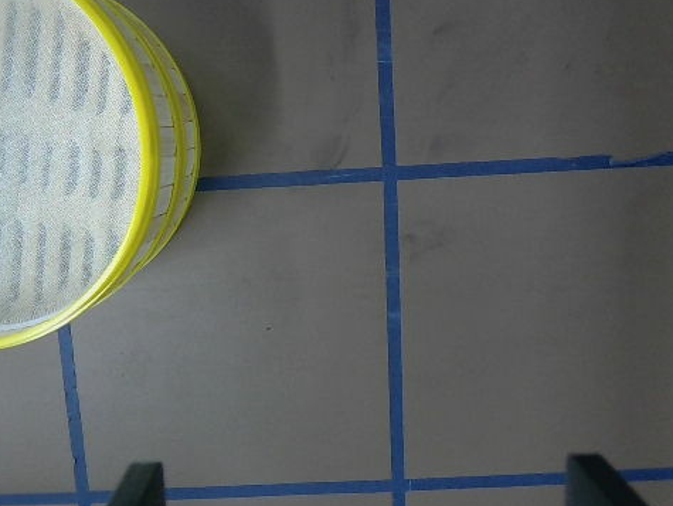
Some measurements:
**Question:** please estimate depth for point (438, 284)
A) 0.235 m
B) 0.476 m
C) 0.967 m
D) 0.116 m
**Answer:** B

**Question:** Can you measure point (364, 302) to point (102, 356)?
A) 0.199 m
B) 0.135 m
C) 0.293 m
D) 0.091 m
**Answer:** A

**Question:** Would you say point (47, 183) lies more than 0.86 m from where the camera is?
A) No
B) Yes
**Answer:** A

